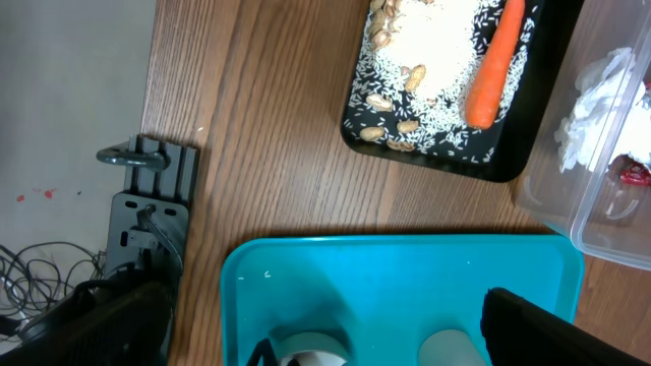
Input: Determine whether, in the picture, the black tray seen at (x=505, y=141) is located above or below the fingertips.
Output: above
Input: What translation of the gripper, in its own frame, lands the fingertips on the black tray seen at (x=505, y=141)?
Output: 186 millimeters right, 40 millimeters down and 258 millimeters forward
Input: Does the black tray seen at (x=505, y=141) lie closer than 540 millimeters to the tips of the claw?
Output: yes
